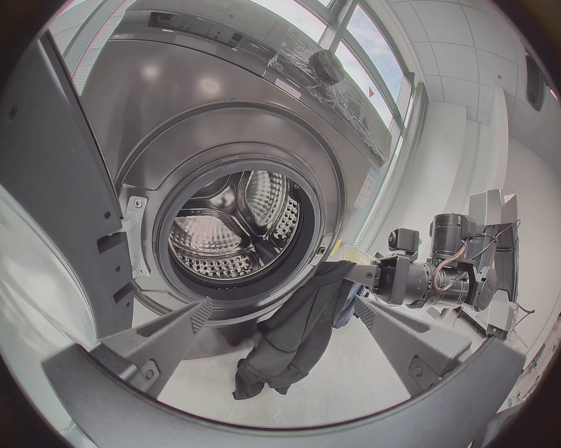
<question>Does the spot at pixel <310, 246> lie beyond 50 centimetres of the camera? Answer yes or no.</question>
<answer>No</answer>
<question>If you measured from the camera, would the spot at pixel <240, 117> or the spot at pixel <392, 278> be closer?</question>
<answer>The spot at pixel <392, 278></answer>
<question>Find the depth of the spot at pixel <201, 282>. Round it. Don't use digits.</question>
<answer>Thirty-one centimetres</answer>
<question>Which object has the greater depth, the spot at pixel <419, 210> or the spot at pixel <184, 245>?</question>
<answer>The spot at pixel <419, 210></answer>
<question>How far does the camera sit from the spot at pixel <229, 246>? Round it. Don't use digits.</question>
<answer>Sixty centimetres</answer>
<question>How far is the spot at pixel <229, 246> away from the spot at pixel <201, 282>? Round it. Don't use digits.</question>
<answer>Twenty-nine centimetres</answer>
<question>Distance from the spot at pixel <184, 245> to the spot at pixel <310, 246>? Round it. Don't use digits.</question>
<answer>Forty-three centimetres</answer>
